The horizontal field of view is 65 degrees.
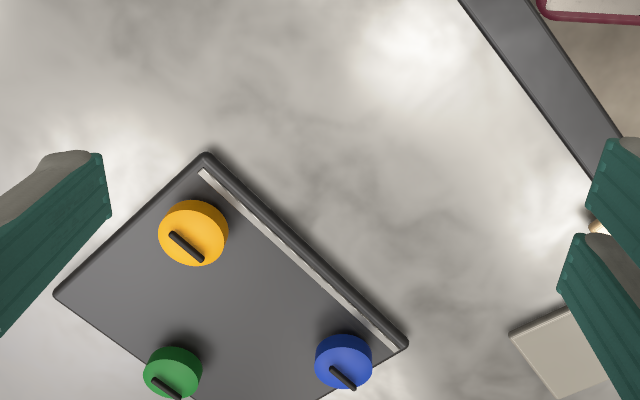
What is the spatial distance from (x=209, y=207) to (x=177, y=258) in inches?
1.93

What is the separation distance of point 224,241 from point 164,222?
48 millimetres

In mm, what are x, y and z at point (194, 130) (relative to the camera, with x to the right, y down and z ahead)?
(-97, -54, 393)

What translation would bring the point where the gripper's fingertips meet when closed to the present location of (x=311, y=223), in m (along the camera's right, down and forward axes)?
(-0.012, 0.020, 0.296)

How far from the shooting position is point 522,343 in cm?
46.2

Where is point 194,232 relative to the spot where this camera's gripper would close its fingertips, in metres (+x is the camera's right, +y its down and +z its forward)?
(-0.100, 0.025, 0.255)

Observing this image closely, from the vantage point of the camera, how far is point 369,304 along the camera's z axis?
1.487ft

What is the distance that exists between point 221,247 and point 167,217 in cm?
4.7

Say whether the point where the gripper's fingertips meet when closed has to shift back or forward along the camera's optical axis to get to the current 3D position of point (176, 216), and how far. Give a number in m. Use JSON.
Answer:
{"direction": "forward", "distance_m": 0.254}

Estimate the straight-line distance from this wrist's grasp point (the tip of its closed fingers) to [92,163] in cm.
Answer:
6.2

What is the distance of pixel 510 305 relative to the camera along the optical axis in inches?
17.91

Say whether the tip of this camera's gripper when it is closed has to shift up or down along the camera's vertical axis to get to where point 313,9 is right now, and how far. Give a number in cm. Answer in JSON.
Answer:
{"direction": "up", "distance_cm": 13.0}

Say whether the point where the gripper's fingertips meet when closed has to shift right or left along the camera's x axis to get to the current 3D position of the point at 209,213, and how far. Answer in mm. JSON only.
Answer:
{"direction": "left", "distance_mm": 90}

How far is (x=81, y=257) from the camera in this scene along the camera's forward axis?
0.46m

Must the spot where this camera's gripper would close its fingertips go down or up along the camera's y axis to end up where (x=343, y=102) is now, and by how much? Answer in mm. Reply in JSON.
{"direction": "up", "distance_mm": 72}

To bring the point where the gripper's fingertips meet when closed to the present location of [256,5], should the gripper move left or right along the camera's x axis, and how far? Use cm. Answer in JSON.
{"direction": "left", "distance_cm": 4.8}

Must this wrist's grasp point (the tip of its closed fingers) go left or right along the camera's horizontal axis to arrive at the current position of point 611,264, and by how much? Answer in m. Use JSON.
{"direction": "right", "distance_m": 0.062}

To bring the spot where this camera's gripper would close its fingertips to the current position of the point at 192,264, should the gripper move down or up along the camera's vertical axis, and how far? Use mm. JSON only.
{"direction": "down", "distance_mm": 51}

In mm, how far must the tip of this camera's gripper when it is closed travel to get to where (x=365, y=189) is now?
280

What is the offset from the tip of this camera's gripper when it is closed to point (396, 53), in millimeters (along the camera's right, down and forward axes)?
(49, -103, 225)
